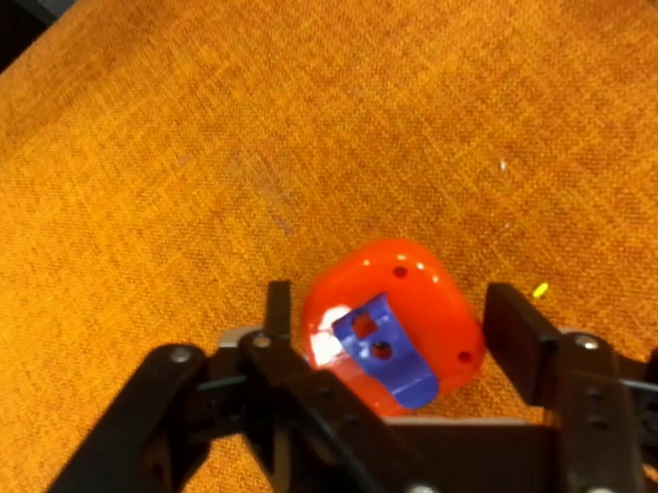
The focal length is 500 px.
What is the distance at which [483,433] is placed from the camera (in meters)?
0.096

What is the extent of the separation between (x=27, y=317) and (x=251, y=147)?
138 millimetres

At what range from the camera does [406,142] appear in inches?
8.12

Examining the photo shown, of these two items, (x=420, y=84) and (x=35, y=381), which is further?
(x=35, y=381)

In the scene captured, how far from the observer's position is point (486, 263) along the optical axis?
0.191m

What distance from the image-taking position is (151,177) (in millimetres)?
233

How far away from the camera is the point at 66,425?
0.729 feet

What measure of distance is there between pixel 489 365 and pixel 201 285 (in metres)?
0.121

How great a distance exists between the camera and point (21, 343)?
0.772 ft

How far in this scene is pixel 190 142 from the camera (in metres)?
0.231

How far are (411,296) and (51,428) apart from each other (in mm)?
182

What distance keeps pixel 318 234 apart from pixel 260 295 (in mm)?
35

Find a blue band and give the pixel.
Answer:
(399, 370)

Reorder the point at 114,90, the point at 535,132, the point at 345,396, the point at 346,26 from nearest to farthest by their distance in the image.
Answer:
the point at 345,396 < the point at 535,132 < the point at 346,26 < the point at 114,90

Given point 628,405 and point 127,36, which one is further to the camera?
point 127,36

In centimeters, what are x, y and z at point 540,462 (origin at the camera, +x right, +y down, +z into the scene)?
(3.6, 3.7, 8.9)

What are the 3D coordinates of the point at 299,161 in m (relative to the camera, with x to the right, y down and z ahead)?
(-0.013, -0.036, 0.216)

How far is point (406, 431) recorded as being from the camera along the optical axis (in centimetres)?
9.4
